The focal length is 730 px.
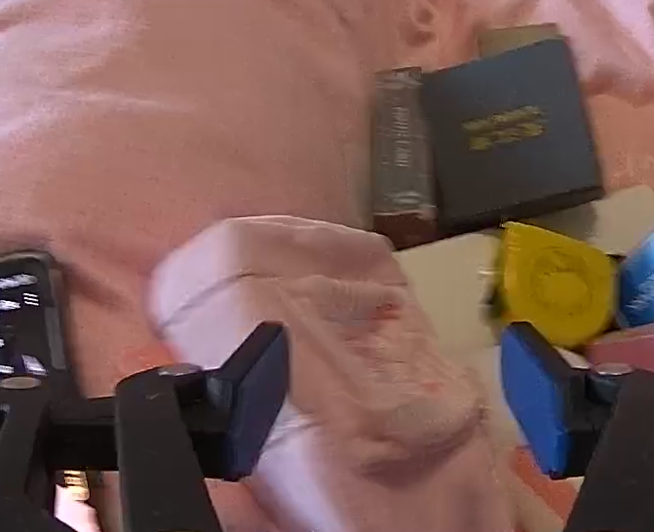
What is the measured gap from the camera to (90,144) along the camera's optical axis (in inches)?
8.88

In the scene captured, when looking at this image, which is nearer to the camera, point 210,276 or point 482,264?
point 210,276

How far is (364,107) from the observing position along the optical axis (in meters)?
0.351

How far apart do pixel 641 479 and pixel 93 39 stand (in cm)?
25.2

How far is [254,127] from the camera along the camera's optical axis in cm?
27.2

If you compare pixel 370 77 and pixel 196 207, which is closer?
pixel 196 207

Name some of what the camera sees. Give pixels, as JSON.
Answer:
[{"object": "pink pouch", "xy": [333, 334]}]

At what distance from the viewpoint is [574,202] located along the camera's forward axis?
31.7 centimetres

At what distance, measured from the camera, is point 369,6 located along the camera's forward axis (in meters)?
0.399

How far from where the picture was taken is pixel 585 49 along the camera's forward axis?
1.339 feet

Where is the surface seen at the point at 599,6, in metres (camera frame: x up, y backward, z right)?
(0.167, -0.429, 0.178)

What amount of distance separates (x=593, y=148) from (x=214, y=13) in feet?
0.575

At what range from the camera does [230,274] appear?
185 millimetres

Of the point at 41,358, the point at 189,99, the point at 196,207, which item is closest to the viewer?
the point at 41,358

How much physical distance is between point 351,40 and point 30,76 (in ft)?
0.582

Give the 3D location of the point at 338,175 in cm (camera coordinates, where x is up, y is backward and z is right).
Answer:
(3.9, -31.1, 0.5)

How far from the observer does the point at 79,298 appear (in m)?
0.203

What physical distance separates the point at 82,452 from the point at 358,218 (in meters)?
0.235
